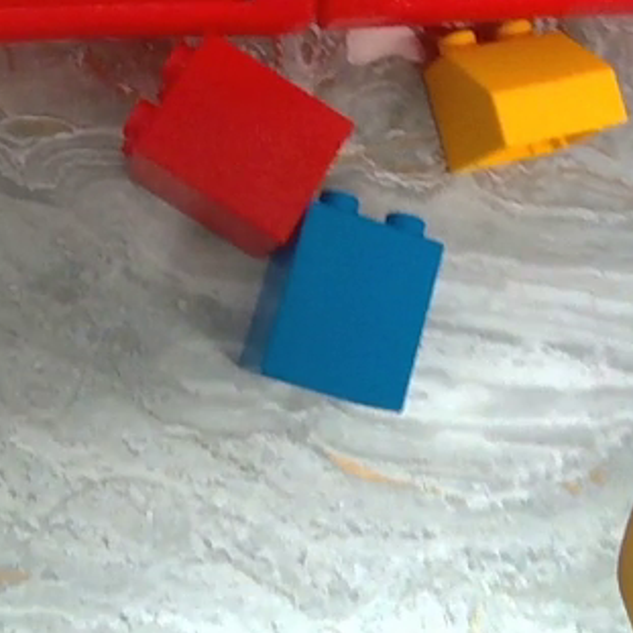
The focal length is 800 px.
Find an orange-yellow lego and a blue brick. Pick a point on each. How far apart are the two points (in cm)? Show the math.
Orange-yellow lego: at (524, 94), depth ≈ 18.1 cm
Blue brick: at (347, 292), depth ≈ 17.1 cm
Offset in the image plane ≈ 6.1 cm
Depth offset = 18.1 − 17.1 = 1.0 cm
Distance = √(offset in the image plane² + depth offset²) = √(6.1² + 1.0²) = 6.2 cm
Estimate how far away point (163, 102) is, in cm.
17.1
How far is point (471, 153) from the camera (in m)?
0.20
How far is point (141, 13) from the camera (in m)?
0.17
